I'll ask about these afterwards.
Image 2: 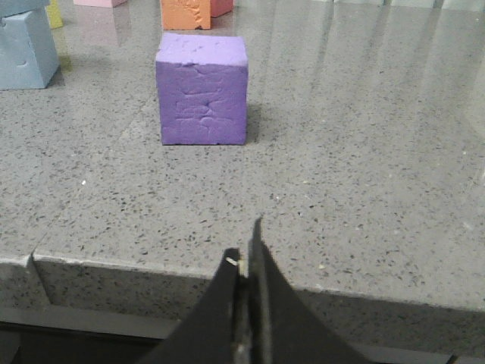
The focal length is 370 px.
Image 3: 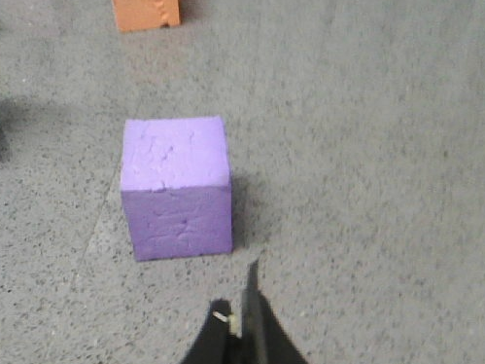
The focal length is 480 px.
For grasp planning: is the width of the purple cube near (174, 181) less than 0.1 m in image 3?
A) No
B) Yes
B) Yes

